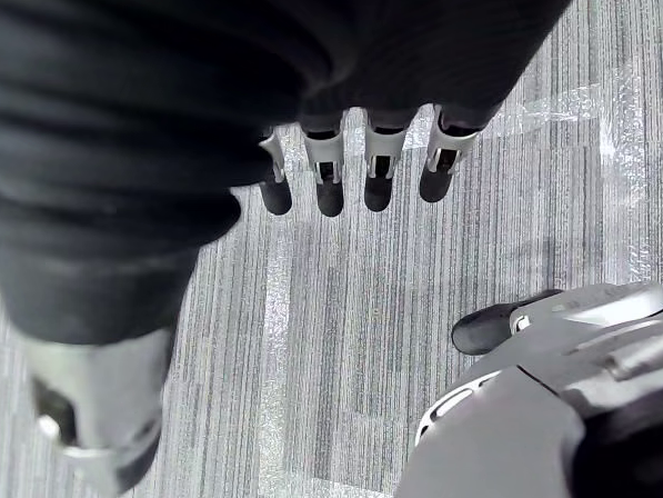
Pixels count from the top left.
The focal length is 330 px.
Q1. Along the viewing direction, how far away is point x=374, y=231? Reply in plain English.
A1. The distance between the lens and point x=374, y=231 is 61.4 centimetres.

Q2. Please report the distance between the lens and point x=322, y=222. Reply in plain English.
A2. Measured from the camera, point x=322, y=222 is 64.9 centimetres away.

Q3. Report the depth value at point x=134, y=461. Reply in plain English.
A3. In camera coordinates, point x=134, y=461 has a depth of 7.7 centimetres.

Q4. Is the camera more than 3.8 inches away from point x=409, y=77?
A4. No.

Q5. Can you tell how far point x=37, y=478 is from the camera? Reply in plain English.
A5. The camera is separated from point x=37, y=478 by 78.6 centimetres.

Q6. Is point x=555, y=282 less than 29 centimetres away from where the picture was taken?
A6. No.

